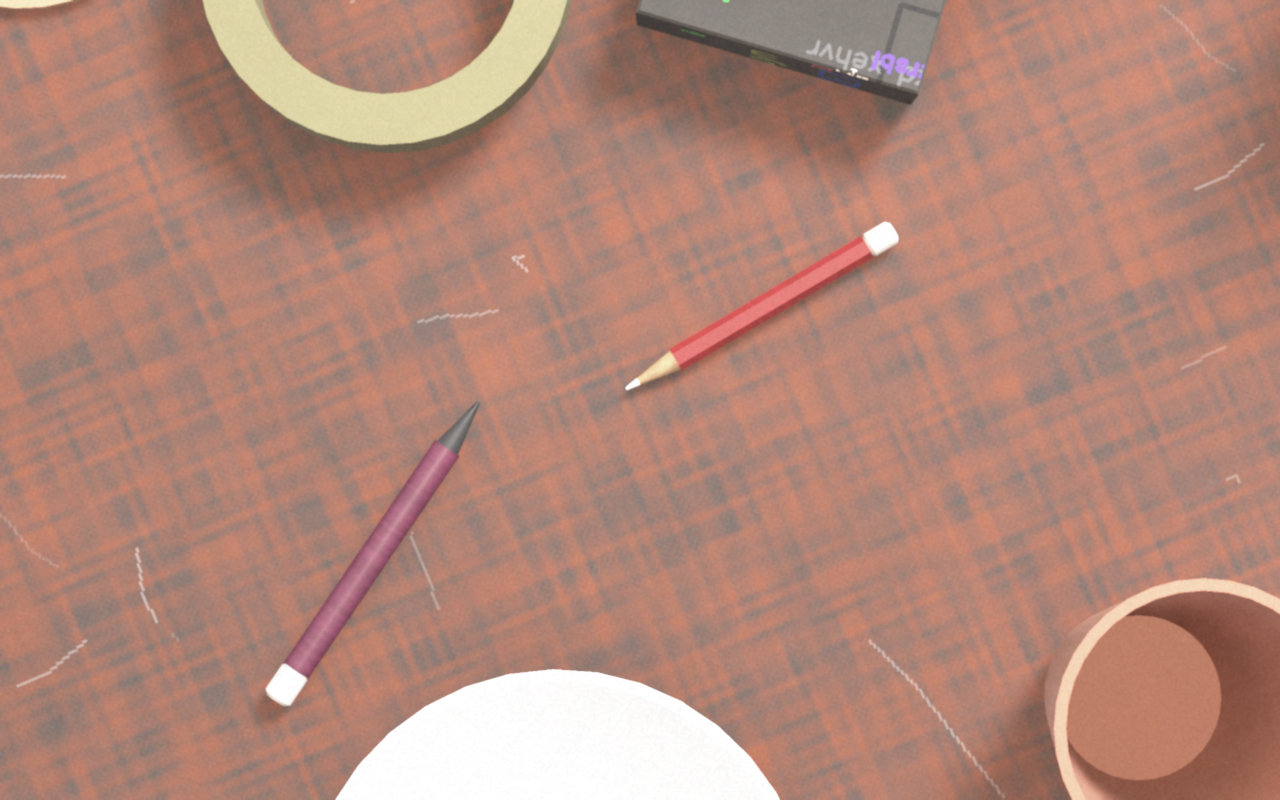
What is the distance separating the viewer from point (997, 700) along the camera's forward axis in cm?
90.6

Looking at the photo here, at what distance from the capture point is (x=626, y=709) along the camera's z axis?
886 millimetres

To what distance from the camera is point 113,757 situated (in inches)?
35.68

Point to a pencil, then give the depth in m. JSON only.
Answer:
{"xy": [771, 303], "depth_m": 0.902}

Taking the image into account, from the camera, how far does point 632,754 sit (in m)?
0.896

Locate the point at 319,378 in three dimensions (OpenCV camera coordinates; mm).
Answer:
(-91, -6, 908)

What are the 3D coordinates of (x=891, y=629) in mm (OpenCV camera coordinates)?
(72, 65, 907)

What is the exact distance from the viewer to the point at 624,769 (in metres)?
0.899

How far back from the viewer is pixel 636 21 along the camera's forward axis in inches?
35.51

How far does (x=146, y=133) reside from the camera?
910mm

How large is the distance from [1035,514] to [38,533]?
0.284 m

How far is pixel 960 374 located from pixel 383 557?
0.564 feet

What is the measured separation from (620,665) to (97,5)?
0.788ft

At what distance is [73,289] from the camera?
0.909 meters

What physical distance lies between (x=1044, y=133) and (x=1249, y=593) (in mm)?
171
